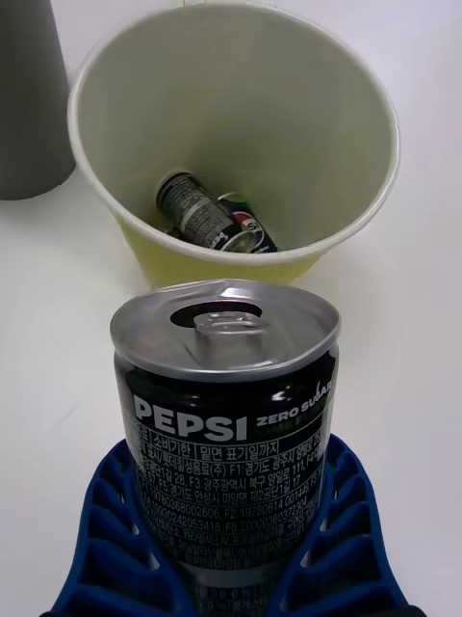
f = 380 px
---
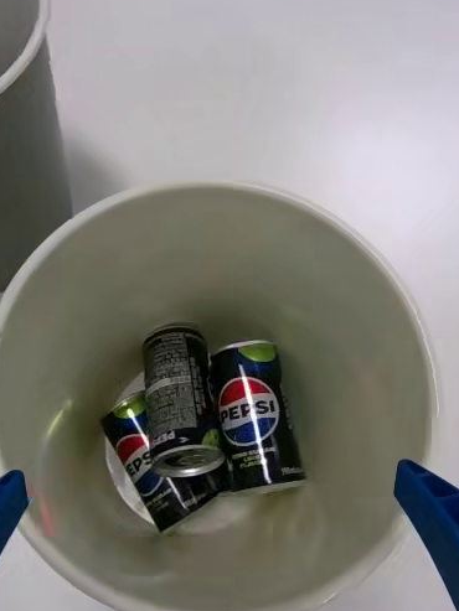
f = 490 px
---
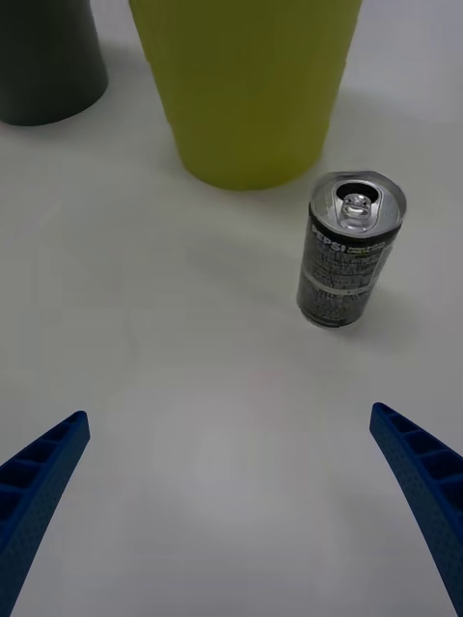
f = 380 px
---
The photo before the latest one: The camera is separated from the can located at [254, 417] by three hundred thirty-three millimetres.
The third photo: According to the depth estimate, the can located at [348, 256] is two hundred ten millimetres from the camera.
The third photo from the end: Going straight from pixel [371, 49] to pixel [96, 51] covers five hundred thirty-one millimetres.
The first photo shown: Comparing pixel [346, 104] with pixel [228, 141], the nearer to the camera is pixel [346, 104].
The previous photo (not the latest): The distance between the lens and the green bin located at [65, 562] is one hundred seventy-eight millimetres.
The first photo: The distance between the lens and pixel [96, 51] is two hundred thirty-nine millimetres.
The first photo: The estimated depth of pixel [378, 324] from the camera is four hundred forty-two millimetres.
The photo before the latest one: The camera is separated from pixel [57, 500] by two hundred thirty-three millimetres.
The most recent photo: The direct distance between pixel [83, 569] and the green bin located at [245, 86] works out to three hundred twenty-three millimetres.
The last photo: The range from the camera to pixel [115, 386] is two hundred sixty-one millimetres.
